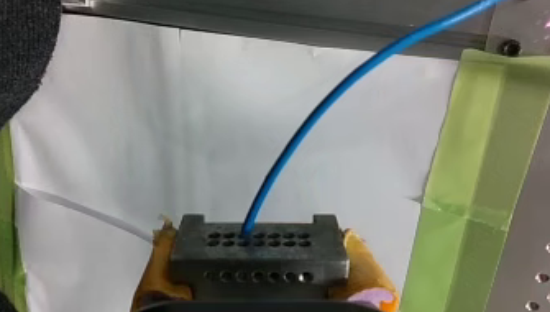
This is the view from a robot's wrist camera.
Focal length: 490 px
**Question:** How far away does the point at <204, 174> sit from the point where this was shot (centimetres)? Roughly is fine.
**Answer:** That's 38 centimetres.

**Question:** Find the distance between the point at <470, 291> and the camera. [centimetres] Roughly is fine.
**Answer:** 32 centimetres or so.

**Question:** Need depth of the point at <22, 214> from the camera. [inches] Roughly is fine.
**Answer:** It's roughly 19 inches from the lens.

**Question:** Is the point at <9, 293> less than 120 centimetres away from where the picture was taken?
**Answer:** yes

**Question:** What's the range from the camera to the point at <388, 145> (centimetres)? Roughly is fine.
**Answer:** Maybe 32 centimetres.

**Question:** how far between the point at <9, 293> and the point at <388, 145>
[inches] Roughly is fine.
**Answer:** Around 18 inches, point to point.

